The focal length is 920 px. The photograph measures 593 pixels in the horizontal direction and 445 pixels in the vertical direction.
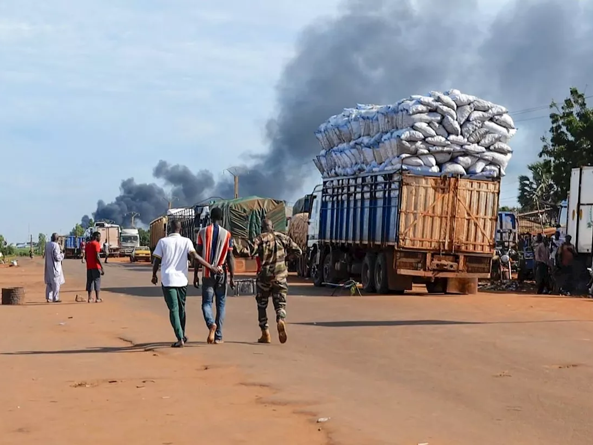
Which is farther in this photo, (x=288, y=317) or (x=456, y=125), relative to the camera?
(x=456, y=125)

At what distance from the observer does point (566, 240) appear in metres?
24.9

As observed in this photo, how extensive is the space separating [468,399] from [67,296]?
17.9 m

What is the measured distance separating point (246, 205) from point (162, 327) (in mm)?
23840

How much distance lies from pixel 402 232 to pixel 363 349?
9.78m

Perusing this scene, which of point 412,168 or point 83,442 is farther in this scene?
point 412,168

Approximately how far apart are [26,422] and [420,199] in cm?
1523

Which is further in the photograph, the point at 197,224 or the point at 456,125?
the point at 197,224

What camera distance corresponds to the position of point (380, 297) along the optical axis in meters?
21.5

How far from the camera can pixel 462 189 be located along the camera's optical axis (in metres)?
21.8

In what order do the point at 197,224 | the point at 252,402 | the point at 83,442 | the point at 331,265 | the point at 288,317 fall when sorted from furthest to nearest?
the point at 197,224, the point at 331,265, the point at 288,317, the point at 252,402, the point at 83,442

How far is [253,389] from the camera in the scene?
8750 mm

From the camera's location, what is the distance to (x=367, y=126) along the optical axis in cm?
2486

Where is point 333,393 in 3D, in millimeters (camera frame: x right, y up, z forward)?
(338, -1582, 8472)

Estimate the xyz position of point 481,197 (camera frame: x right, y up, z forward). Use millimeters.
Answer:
(4470, 605, 22055)

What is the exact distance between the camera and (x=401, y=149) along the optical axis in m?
22.3

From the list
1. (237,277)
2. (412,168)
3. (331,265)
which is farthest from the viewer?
(237,277)

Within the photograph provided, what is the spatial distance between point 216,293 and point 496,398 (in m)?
4.90

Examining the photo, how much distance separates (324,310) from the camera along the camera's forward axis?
1818cm

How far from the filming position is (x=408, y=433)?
6.69m

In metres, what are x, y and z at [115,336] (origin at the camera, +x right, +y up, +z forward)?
(-2.72, -1.72, 13.87)

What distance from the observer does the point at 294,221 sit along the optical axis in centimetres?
3704

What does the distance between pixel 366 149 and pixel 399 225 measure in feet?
13.0
